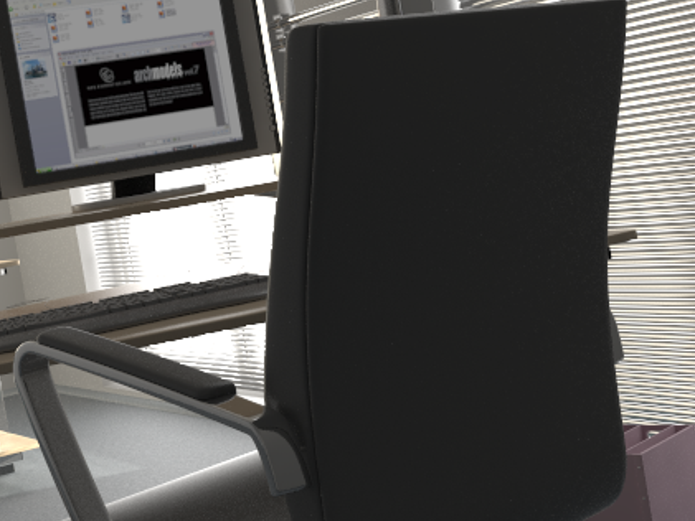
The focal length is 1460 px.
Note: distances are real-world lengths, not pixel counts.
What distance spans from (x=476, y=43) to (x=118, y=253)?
4.80 m

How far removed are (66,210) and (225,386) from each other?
505cm

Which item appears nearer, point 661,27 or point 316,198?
point 316,198

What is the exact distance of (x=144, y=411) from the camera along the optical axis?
5840 mm

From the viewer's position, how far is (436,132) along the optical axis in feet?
4.63

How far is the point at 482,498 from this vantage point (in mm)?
1531

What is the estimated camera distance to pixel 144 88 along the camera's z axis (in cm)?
256

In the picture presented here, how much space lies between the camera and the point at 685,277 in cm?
338

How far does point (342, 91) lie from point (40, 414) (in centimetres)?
55

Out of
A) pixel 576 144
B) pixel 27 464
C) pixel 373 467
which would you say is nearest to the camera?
pixel 373 467

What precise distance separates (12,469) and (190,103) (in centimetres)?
277

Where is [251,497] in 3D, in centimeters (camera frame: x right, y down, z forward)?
(-11, 28, 175)

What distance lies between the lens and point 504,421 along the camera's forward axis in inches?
61.4

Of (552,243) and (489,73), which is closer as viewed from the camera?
(489,73)

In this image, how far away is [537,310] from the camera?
1597 mm

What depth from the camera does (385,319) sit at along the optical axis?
142cm

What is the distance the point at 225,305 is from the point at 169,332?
0.57 feet

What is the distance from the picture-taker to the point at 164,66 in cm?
257

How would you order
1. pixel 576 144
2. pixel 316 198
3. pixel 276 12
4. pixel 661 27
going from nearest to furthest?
1. pixel 316 198
2. pixel 576 144
3. pixel 276 12
4. pixel 661 27

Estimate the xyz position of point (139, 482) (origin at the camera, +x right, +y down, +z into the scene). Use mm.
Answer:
(-641, 681, 4530)

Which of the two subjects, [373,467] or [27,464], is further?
[27,464]

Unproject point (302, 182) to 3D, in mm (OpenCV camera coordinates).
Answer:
(-40, -71, 1316)

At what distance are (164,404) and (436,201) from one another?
446 centimetres
